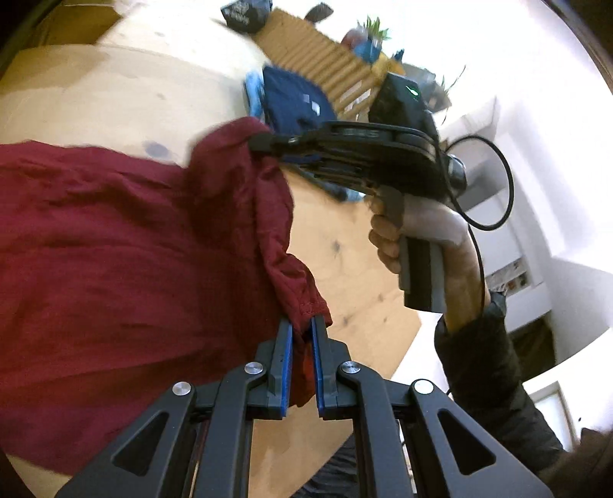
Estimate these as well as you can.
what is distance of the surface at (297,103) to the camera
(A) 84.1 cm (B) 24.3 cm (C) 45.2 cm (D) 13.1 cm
(C) 45.2 cm
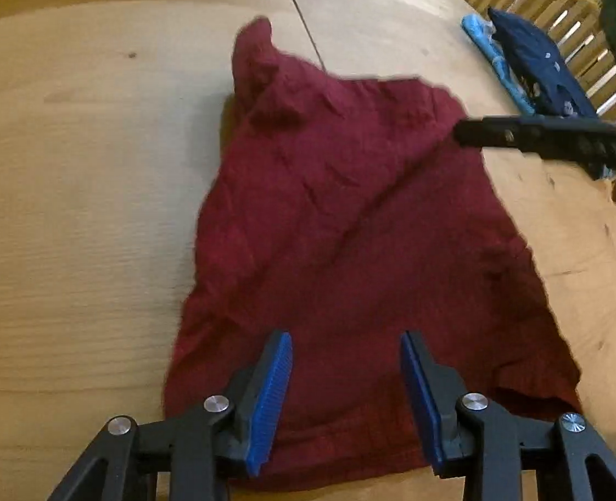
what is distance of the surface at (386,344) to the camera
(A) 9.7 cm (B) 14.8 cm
(B) 14.8 cm
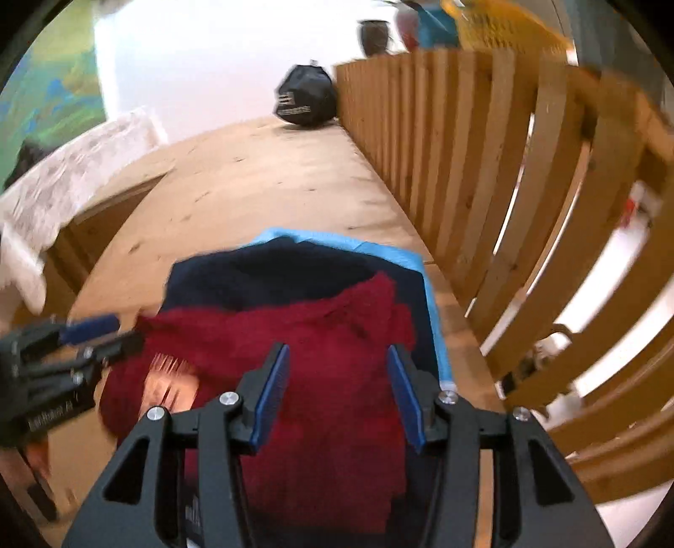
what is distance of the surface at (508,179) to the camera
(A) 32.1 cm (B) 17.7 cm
(B) 17.7 cm
